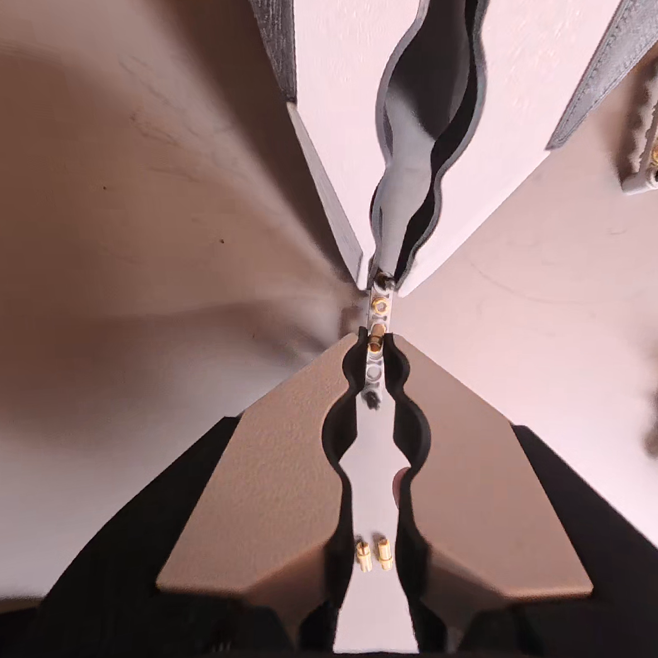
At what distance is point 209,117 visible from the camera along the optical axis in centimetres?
16.2

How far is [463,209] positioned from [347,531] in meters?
0.089

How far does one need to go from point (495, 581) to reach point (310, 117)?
103mm

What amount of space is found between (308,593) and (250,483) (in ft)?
0.071

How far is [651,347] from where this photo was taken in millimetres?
171

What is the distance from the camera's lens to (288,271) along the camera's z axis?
0.168 meters

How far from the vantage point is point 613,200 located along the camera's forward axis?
164mm

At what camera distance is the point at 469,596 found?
0.061 m

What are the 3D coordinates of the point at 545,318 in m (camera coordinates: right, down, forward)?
(0.086, -0.003, 0.170)

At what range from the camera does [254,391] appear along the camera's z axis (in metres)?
0.174

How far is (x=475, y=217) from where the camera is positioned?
0.123 metres

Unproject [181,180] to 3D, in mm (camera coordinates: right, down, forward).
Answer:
(-48, -48, 165)

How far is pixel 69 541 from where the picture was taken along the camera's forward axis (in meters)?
0.181

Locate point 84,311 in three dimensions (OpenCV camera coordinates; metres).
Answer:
(-0.084, -0.004, 0.170)

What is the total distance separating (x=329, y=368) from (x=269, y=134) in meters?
0.091

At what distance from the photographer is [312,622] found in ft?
0.609
